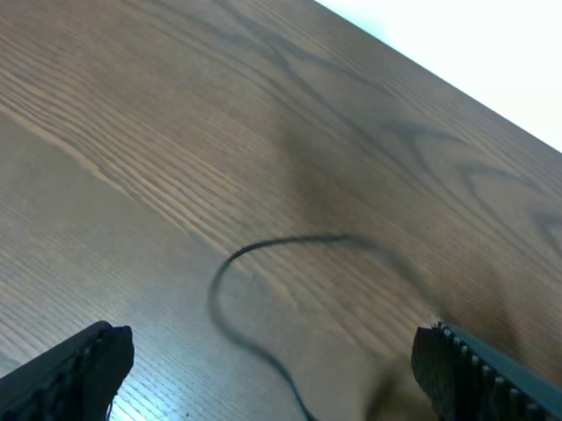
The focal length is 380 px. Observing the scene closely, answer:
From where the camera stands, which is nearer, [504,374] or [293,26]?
[504,374]

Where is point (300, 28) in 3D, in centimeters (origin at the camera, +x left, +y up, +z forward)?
(-2.5, 23.8, 49.6)

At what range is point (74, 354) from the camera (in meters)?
0.076

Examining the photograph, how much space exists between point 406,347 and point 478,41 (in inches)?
13.92

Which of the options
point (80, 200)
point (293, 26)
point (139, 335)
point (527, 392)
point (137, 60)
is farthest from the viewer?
point (293, 26)

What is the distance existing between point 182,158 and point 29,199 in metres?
0.166

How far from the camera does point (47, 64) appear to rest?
0.439 metres

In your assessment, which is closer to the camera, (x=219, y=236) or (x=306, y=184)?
(x=219, y=236)

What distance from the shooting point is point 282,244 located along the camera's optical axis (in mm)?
420

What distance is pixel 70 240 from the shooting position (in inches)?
15.48

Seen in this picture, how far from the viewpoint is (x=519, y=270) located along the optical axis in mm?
448

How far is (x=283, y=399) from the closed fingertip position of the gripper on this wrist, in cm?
32.6

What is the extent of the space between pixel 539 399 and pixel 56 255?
426 mm

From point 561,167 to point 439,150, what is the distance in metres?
0.166

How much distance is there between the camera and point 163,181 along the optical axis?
0.421m

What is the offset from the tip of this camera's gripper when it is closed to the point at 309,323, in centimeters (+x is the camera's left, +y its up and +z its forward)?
(-3.3, -8.6, 30.8)

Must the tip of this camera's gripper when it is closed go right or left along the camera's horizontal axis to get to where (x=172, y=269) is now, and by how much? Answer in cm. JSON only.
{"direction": "left", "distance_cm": 11.2}

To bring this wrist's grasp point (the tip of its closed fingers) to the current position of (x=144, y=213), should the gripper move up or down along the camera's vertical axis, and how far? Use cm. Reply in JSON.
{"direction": "up", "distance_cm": 3.1}

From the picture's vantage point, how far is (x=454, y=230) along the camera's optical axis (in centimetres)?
45.1

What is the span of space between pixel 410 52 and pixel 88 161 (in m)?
0.421

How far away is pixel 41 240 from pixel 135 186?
109 millimetres

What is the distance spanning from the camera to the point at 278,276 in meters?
0.411

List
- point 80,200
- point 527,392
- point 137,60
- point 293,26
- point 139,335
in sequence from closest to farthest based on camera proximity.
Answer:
point 527,392, point 139,335, point 80,200, point 137,60, point 293,26

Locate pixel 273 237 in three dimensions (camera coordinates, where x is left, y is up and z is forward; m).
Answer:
(0.009, -0.030, 0.421)

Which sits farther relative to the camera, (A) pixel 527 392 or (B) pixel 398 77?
(B) pixel 398 77

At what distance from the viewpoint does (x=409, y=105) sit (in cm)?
48.6

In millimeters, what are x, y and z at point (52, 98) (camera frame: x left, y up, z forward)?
(263, 128, 429)
